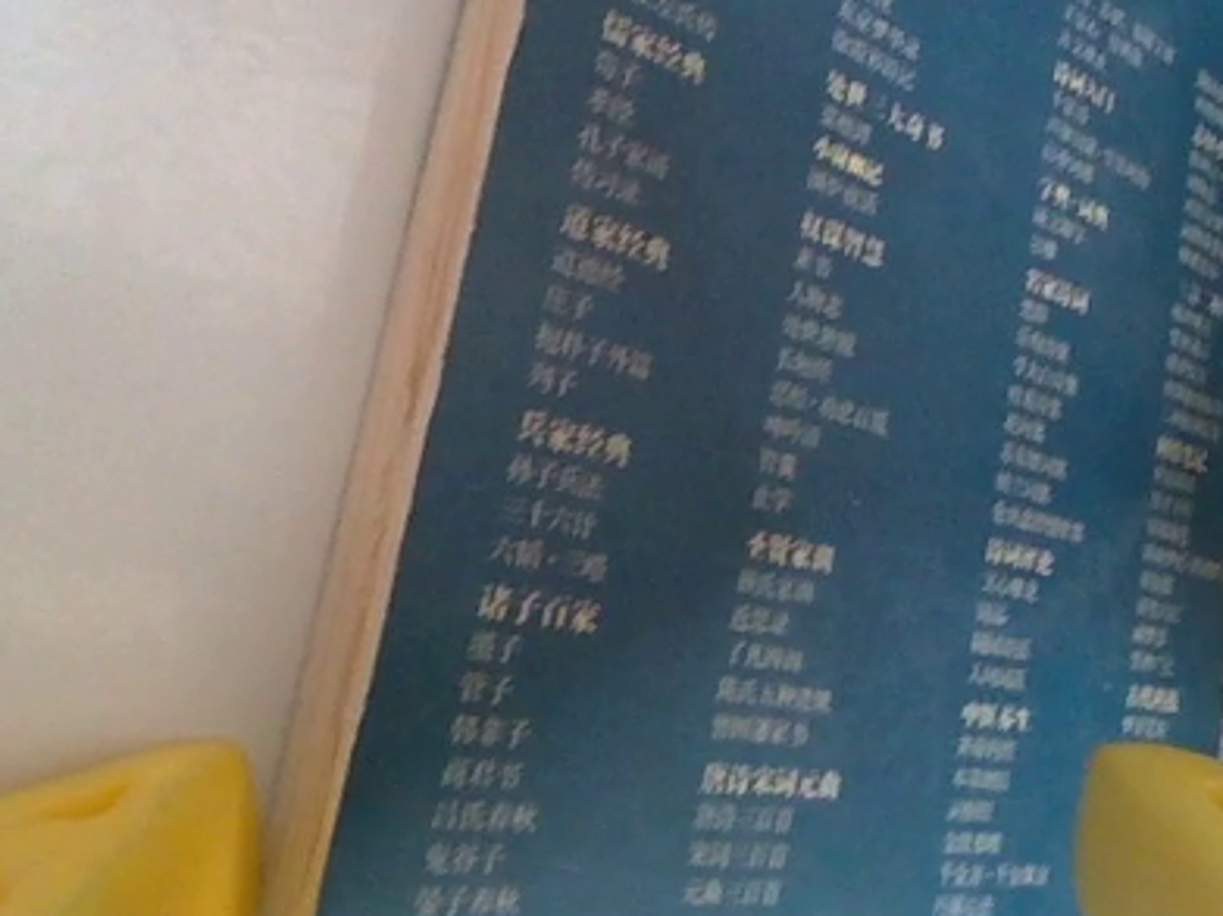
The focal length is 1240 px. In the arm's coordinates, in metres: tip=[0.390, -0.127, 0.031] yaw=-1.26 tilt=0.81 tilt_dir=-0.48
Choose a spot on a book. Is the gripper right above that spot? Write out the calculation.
Book: pixel (846, 407)
Going straight down, the gripper lands at: (588, 770)
Error right in the image ≈ 0.029 m
Error up in the image ≈ 0.031 m
Image right, in the arm's axes = (cos(yaw), sin(yaw)) = (cos(-1.26), sin(-1.26)) = (0.306, -0.952)
Image up, in the arm's axes = (-sin(yaw), cos(yaw)) = (0.952, 0.306)
Move = error right × image right + error up × image up = 0.029 × (0.306, -0.952) + 0.031 × (0.952, 0.306) = (0.038, -0.018) m
New position = tip + move = (0.390, -0.127) + (0.038, -0.018) = (0.428, -0.145) m
Distance to move = √(0.038² + (-0.018)²) = 0.042 m
Lined up (within 0.02 m)? 0.042 ≥ 0.02, so no
